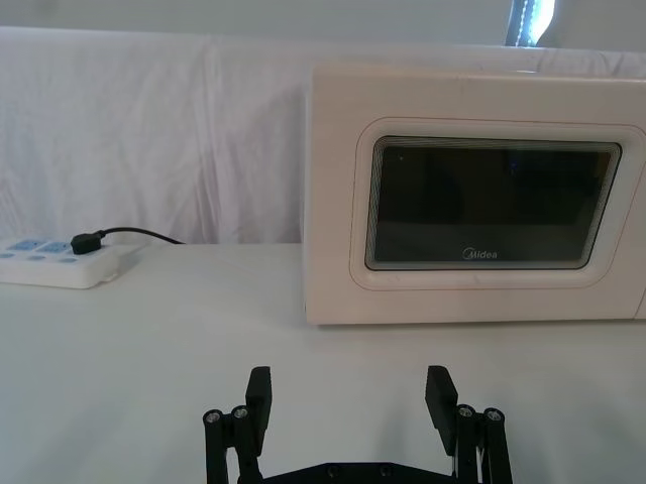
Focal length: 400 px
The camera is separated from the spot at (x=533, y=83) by 32.1 cm.
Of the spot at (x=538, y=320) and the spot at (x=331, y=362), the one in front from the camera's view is the spot at (x=331, y=362).
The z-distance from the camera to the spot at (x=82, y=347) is 37.2 cm.
